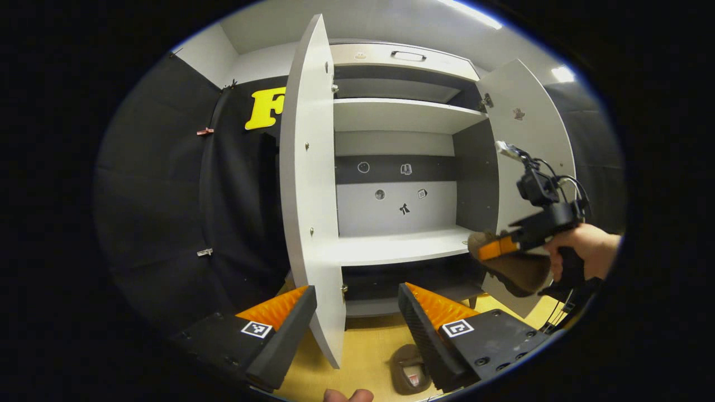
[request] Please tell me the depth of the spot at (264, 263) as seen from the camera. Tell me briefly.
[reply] Maybe 856 millimeters.
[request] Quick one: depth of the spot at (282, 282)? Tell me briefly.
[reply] Roughly 896 millimeters from the viewpoint.
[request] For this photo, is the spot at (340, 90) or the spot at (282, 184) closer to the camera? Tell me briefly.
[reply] I'd say the spot at (282, 184).
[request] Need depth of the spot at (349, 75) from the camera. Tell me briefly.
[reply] 473 millimeters, roughly.
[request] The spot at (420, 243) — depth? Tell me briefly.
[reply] Roughly 522 millimeters.
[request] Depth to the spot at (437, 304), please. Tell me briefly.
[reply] About 97 millimeters.
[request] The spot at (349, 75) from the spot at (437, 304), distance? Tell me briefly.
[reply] That's roughly 706 millimeters.
